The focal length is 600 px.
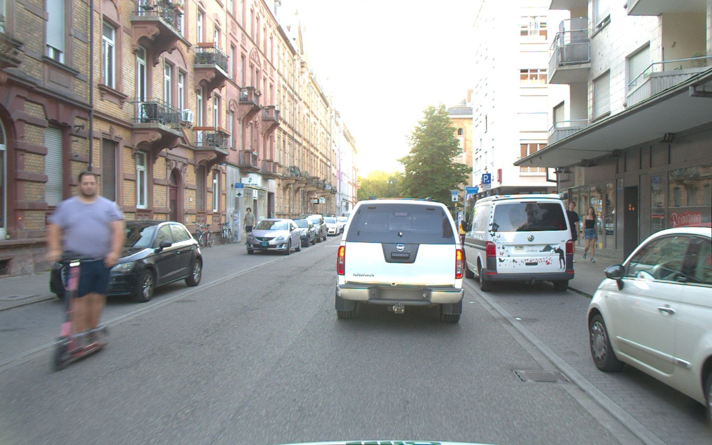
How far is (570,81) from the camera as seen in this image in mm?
22958

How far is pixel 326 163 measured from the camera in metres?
79.9

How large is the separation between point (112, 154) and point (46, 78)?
14.3 ft

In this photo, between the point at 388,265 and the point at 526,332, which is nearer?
the point at 388,265

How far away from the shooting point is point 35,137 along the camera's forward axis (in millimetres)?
15314

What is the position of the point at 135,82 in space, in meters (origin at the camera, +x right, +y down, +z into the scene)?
(-8.01, -4.61, 21.21)

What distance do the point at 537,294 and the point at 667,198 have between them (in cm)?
629

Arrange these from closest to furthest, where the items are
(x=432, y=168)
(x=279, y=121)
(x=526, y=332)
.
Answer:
1. (x=526, y=332)
2. (x=279, y=121)
3. (x=432, y=168)

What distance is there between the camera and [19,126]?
14.5 meters

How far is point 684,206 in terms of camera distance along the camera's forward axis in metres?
15.0

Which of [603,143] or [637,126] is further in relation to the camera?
[603,143]

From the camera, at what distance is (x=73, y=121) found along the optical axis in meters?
17.1

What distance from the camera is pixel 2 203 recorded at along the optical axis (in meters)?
14.4

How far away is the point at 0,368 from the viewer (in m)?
6.39

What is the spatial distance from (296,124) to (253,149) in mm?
19852

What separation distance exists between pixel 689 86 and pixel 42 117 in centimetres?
1499

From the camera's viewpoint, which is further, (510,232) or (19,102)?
(19,102)

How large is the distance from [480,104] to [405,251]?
147 ft

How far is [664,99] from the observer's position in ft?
38.6

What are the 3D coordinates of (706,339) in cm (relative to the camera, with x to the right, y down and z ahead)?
(252, 84, 438)

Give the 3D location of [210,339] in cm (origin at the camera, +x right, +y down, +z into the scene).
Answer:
(-193, 146, 762)

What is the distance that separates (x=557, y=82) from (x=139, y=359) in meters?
20.4

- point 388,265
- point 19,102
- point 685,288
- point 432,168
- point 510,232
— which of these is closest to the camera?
point 685,288
